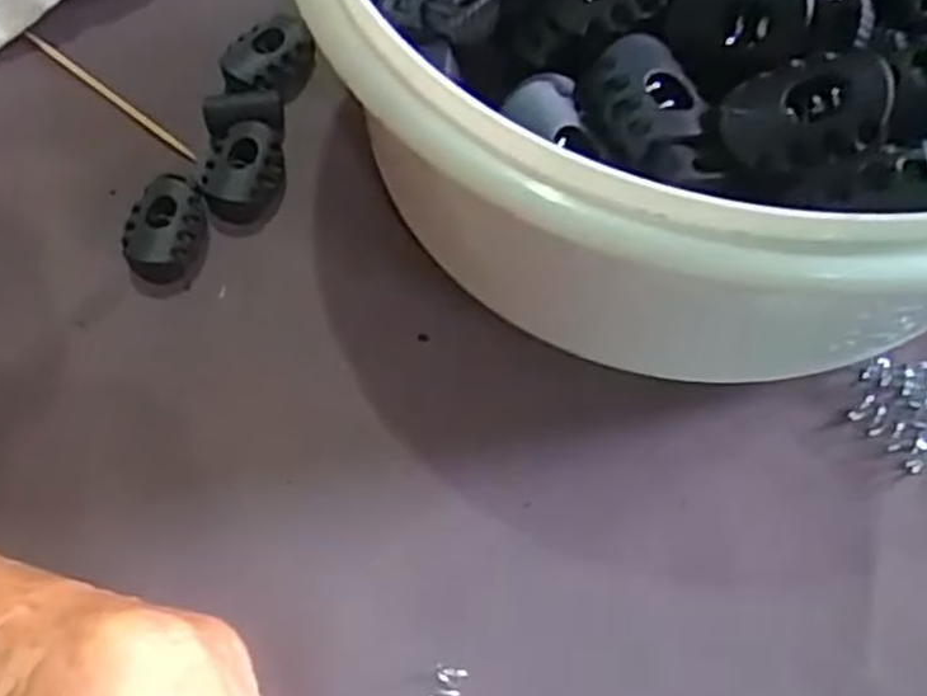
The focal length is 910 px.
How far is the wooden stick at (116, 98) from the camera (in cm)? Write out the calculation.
Opposite edges: (26, 31), (196, 162)
True span ≈ 5.3 cm
Span in pixels = √((196 − 26)² + (162 − 31)²) = 215 px
Depth = focal length × true span ÷ span in pixels = 910 × 5.3 ÷ 215 = 22.4 cm
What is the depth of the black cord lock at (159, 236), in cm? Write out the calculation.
Opposite edges: (164, 173), (164, 285)
True span ≈ 2.5 cm
Span in pixels = 285 − 173 = 112 px
Depth = focal length × true span ÷ span in pixels = 910 × 2.5 ÷ 112 = 20.3 cm
